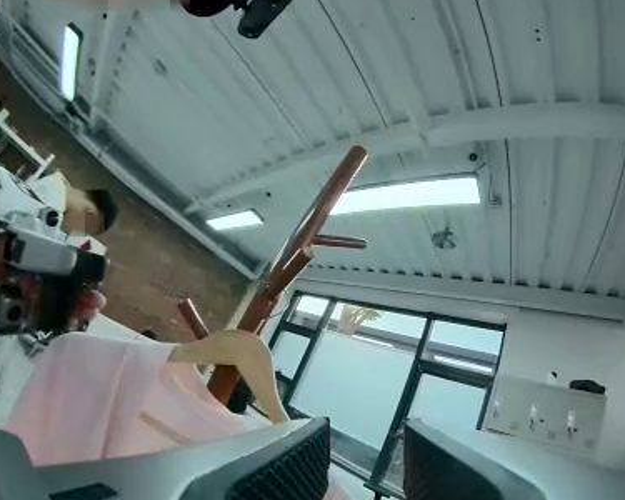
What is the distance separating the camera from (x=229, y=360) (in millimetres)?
278

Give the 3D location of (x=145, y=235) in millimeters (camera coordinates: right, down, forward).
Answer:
(-2737, -296, 3955)

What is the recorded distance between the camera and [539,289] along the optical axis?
2018 millimetres

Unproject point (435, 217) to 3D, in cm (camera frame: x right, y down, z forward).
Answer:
(108.1, -31.7, 208.3)

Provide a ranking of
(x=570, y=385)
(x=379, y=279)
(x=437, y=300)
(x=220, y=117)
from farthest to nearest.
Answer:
(x=379, y=279)
(x=437, y=300)
(x=220, y=117)
(x=570, y=385)

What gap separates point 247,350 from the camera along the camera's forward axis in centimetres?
28.4

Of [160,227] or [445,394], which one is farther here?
[160,227]

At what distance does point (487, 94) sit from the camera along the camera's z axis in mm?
1104

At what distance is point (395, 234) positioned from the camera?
2.571 m

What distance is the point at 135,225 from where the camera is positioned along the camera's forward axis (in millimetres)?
3833

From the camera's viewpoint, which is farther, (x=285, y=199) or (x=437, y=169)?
(x=285, y=199)

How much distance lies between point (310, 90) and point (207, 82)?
0.973 metres

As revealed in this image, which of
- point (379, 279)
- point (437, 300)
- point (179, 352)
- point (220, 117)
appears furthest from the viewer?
point (379, 279)

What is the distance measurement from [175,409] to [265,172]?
8.180 feet

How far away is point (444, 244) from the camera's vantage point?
5.472 ft

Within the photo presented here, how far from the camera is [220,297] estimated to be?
16.471 feet

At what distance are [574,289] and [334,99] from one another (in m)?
2.875

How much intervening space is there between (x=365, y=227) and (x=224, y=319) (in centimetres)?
370.1

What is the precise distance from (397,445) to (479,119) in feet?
10.774

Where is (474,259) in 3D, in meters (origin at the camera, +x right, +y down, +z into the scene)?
(1.640, 0.052, 2.252)

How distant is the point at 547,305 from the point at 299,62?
3.108 meters

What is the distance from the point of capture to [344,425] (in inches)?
114.23

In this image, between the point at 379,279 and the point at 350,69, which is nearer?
the point at 350,69
